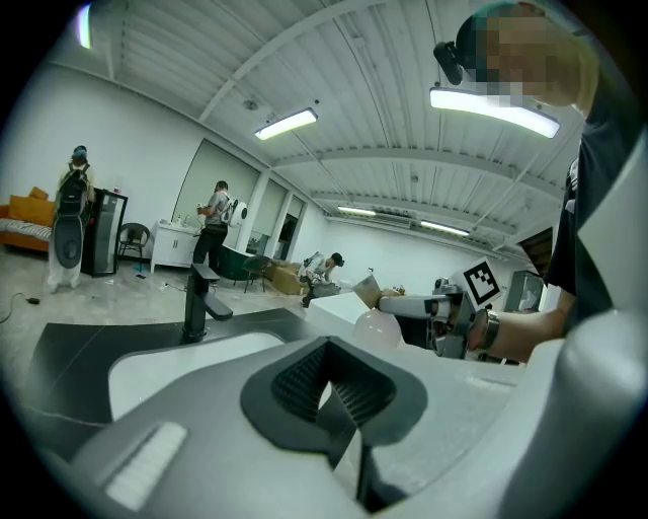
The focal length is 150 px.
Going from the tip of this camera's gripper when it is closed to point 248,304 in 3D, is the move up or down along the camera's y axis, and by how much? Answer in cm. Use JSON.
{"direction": "down", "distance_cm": 59.7}

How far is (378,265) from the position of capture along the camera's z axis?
15.182 feet

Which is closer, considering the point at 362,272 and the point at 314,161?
the point at 314,161

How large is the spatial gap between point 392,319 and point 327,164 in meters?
3.46

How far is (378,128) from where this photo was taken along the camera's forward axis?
1.61 metres

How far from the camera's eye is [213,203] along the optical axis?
1791 mm

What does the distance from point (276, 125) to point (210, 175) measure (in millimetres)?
1874

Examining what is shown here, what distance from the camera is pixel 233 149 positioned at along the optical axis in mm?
2559

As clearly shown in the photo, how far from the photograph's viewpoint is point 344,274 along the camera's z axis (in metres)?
5.07

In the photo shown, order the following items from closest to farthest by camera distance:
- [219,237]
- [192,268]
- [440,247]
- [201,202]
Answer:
[192,268] < [219,237] < [201,202] < [440,247]

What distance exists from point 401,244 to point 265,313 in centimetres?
463.8

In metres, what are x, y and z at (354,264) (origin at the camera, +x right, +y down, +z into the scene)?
(0.978, 0.093, 4.944)

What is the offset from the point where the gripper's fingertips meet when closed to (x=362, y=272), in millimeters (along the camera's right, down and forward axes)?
(1212, 299, 4705)

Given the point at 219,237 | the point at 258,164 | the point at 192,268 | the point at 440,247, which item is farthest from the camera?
the point at 440,247

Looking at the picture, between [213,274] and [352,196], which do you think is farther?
[352,196]

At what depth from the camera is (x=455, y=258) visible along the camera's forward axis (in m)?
3.66

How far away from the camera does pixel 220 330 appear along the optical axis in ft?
1.22

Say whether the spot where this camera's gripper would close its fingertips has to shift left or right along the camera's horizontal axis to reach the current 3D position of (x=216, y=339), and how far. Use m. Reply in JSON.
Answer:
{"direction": "left", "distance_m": 0.304}

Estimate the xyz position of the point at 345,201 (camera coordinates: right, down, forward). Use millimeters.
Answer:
(571, -1659, 4028)

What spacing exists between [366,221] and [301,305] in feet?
10.79

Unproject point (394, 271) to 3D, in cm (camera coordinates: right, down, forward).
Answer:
(211.2, 30.3, 441.2)

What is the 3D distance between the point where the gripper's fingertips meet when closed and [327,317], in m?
1.35

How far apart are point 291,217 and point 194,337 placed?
465.1 cm

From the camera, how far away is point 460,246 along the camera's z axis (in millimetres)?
3501

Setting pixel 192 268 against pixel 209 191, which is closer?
pixel 192 268

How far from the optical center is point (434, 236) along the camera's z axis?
3805 mm

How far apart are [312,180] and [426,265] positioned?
4.04 meters
